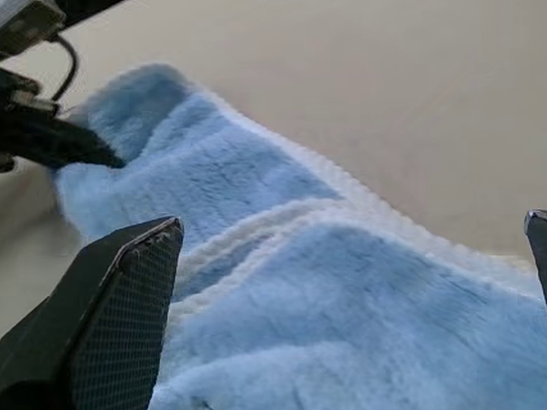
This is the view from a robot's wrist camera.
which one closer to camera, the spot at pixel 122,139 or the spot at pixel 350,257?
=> The spot at pixel 350,257
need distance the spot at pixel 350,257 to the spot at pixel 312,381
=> Approx. 1.6 inches
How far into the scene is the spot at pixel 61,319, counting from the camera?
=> Approx. 2.6 inches
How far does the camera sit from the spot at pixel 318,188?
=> Approx. 7.7 inches
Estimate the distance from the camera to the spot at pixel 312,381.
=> Approx. 5.2 inches
